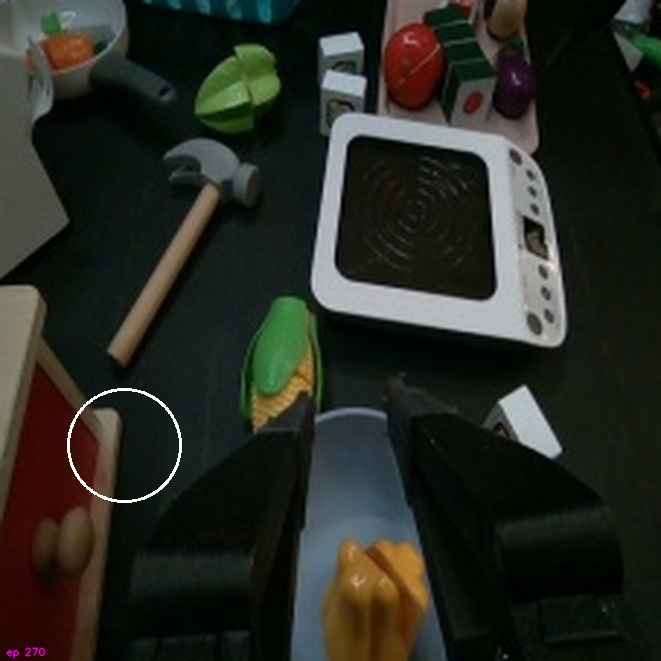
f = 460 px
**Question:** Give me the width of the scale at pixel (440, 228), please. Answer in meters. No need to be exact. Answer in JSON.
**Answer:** {"estimate_m": 0.16}

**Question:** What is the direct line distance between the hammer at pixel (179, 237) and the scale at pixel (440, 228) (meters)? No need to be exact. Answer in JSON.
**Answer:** {"estimate_m": 0.18}

